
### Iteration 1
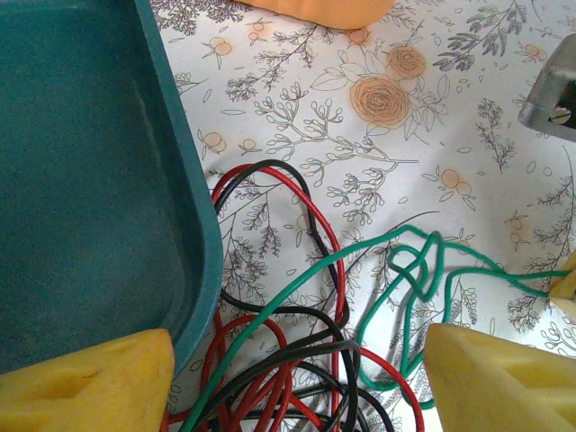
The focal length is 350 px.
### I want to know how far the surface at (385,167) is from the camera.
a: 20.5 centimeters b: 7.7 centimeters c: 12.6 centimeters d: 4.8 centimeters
a

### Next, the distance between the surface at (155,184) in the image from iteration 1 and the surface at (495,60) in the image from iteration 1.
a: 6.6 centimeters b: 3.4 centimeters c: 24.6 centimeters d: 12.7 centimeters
c


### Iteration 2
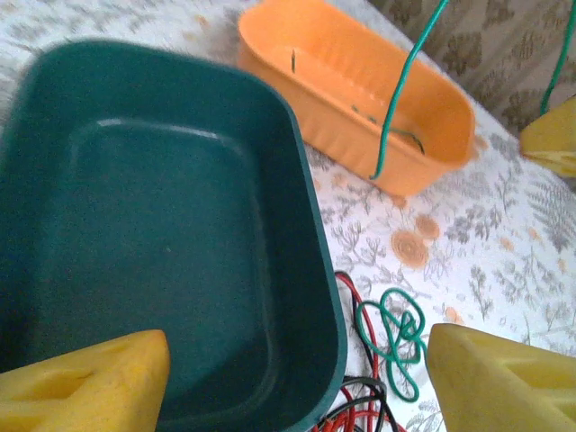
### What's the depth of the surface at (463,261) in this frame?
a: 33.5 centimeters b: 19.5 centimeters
a

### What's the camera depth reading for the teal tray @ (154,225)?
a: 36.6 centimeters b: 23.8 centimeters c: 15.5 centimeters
b

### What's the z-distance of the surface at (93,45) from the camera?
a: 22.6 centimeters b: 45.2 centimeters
a

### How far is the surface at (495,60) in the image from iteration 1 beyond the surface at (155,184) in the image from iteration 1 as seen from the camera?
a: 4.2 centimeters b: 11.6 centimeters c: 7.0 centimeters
c

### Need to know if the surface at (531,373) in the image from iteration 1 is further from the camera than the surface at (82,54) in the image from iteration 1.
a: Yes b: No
b

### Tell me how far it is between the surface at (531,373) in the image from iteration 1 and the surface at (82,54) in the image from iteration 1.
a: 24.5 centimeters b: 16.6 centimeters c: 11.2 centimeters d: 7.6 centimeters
a

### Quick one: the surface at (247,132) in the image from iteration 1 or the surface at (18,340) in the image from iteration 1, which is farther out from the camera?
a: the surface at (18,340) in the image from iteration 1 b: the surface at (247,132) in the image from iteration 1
b

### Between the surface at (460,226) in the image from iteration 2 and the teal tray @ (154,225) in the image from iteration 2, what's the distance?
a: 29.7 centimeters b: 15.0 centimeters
a

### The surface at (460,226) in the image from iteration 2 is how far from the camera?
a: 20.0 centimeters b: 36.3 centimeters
b

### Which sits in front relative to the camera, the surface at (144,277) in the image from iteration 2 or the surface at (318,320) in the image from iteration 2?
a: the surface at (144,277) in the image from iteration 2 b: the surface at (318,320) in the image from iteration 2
b

